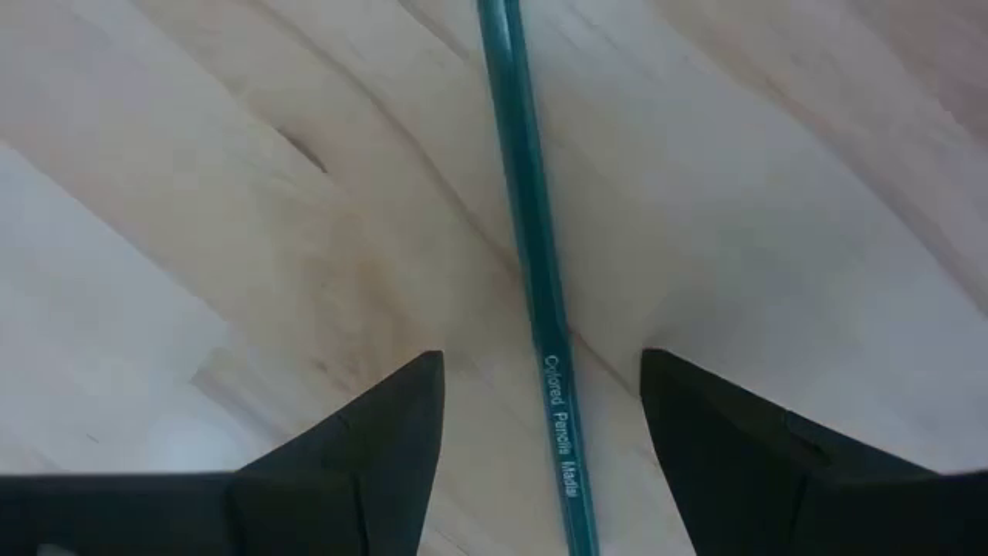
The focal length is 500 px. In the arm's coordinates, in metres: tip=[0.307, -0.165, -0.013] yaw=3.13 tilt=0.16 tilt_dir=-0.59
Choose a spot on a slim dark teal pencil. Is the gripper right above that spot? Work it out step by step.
Slim dark teal pencil: pixel (525, 232)
Going straight down, the gripper lands at: (544, 367)
Gap right in the image ≈ -0.004 m
Gap up in the image ≈ 0.030 m
Image right, in the arm's axes = (cos(yaw), sin(yaw)) = (cos(3.13), sin(3.13)) = (-1.000, 0.012)
Image up, in the arm's axes = (-sin(yaw), cos(yaw)) = (-0.012, -1.000)
Move = gap right × image right + gap up × image up = -0.004 × (-1.000, 0.012) + 0.030 × (-0.012, -1.000) = (0.004, -0.030) m
New position = tip + move = (0.307, -0.165) + (0.004, -0.030) = (0.311, -0.195) m
Length of the move = √(0.004² + (-0.030)²) = 0.030 m
Lined up (within 0.02 m)? 0.030 ≥ 0.02, so no
